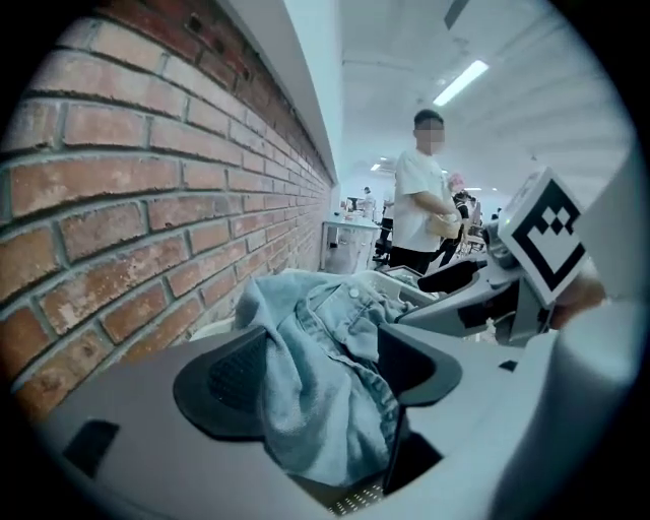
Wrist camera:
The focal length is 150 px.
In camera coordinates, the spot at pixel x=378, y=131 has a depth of 240.2 cm.
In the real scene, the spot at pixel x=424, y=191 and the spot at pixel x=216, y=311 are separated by 98.6 cm, point to point.
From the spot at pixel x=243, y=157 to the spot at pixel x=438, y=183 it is 95.8 cm.
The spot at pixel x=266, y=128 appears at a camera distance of 38.4 cm.
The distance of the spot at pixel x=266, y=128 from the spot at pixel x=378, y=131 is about 312.5 cm.
